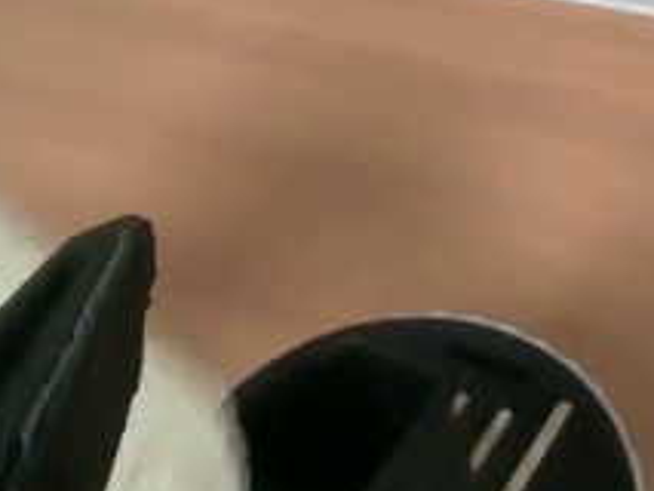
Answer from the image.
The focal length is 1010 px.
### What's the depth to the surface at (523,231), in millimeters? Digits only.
651

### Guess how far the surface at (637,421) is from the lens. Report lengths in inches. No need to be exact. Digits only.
21

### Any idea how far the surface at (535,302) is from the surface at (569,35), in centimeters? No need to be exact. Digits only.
28

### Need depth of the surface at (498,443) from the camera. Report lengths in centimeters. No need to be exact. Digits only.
30

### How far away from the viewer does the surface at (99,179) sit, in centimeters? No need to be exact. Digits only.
82

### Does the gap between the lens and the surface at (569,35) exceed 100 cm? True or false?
False.

